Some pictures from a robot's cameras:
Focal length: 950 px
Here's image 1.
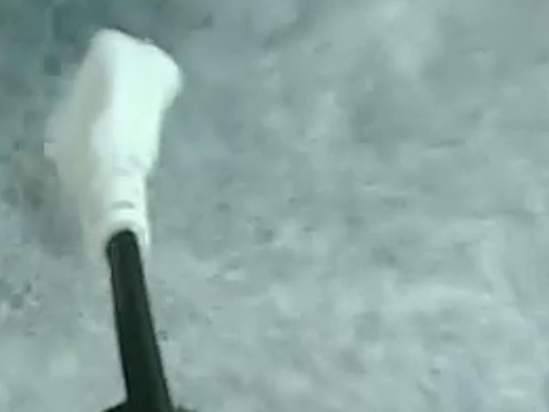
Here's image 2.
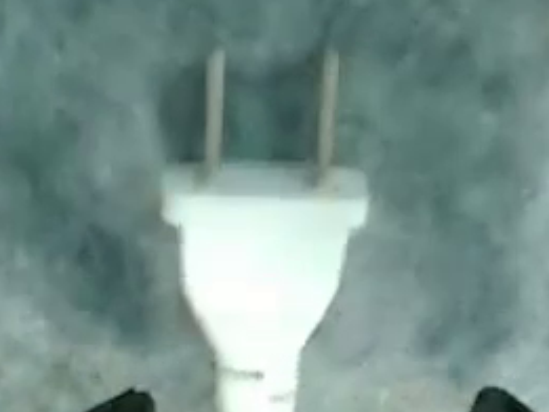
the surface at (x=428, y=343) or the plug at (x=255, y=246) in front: the plug at (x=255, y=246)
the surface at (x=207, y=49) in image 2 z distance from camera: 11.1 cm
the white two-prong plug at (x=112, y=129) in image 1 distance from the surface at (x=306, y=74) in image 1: 4.7 cm
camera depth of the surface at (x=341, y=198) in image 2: 10.6 cm
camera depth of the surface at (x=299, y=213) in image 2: 10.5 cm
